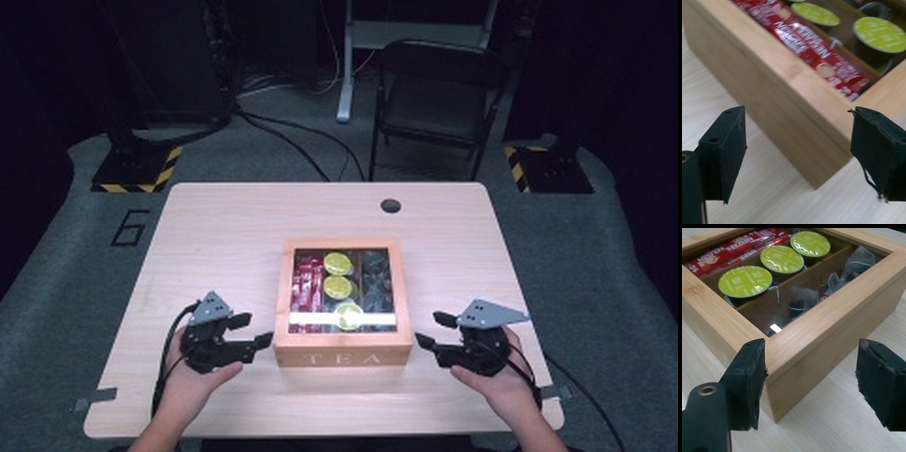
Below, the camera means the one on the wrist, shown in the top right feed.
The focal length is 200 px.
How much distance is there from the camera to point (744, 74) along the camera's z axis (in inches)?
6.71

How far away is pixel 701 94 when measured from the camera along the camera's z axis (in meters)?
0.216

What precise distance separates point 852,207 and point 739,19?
18.6 centimetres

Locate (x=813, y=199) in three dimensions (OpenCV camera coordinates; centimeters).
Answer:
(1.7, 7.6, 17.8)

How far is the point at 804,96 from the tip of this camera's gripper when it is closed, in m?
0.023

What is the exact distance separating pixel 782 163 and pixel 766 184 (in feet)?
0.079

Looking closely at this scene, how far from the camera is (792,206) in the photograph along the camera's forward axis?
17.1 cm

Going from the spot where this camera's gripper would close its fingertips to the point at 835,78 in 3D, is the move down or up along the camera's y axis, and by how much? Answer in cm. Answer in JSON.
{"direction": "up", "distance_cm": 3.4}

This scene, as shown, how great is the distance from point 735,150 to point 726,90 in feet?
0.511

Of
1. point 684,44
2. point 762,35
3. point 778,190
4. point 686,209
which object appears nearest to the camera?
point 686,209

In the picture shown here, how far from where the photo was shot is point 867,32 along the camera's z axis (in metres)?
0.193

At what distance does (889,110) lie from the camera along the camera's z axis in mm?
134

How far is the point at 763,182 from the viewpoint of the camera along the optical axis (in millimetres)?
177

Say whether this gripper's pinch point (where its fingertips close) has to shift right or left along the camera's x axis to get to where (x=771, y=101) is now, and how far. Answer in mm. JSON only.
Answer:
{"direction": "left", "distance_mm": 21}

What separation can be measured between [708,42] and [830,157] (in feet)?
0.517

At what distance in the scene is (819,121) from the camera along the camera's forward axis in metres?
0.128

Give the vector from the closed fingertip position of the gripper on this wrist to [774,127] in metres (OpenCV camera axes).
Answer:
(-0.021, 0.006, 0.067)

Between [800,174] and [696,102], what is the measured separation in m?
0.131

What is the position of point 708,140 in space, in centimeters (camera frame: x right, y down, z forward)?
(-3.0, 1.0, 7.0)

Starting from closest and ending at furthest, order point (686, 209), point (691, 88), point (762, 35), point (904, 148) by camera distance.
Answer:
point (686, 209) < point (904, 148) < point (762, 35) < point (691, 88)

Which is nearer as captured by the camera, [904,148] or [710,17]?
[904,148]

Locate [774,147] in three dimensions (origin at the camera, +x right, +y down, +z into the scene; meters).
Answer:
(-0.020, 0.034, 0.198)

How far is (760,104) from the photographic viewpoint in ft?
0.586

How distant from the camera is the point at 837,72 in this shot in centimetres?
17.7

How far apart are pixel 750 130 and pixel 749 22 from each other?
100 millimetres

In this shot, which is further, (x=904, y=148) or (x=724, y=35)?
(x=724, y=35)

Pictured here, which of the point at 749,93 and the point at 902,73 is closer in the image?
the point at 902,73
